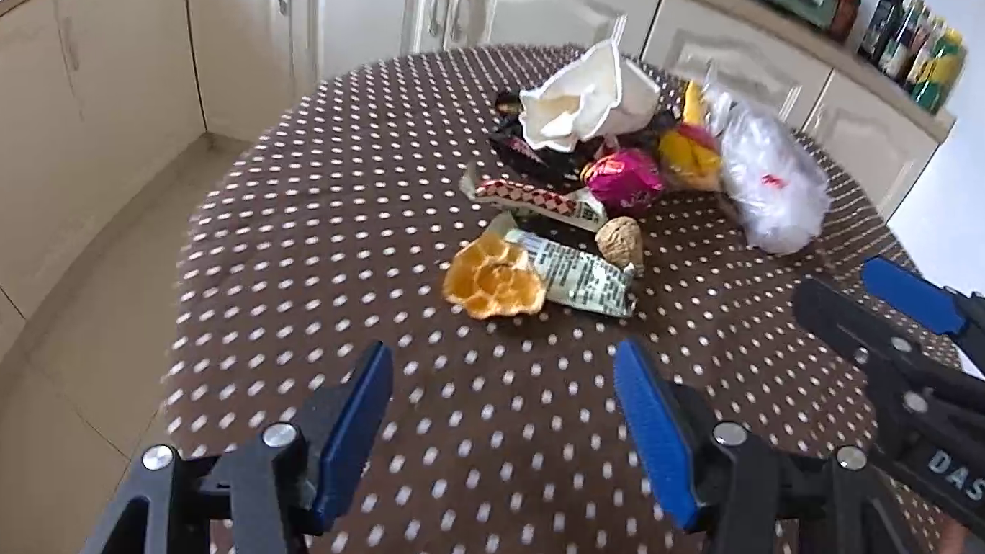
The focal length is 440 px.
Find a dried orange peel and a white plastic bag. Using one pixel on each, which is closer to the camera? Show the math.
Dried orange peel: at (492, 277), depth ≈ 18.7 cm
White plastic bag: at (776, 184), depth ≈ 23.9 cm
Compare the depths: 18.7 < 23.9
Closer to the camera: dried orange peel
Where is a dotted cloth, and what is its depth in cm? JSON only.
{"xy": [504, 547], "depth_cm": 11.4}
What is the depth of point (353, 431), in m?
0.082
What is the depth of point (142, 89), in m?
0.863
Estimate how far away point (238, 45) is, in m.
0.980
